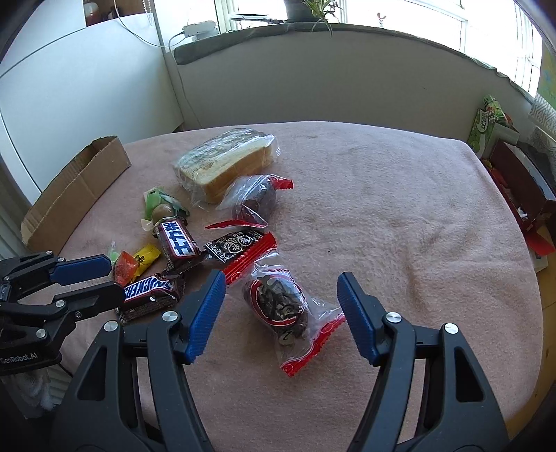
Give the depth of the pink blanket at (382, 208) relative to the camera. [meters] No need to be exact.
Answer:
0.19 meters.
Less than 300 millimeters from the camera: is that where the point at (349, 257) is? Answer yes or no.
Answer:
Yes.
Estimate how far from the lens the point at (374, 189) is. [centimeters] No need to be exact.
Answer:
21 centimeters.
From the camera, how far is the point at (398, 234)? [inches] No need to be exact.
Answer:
7 inches.
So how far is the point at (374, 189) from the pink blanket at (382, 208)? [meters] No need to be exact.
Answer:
0.03 meters.
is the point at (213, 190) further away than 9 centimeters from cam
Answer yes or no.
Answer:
Yes.
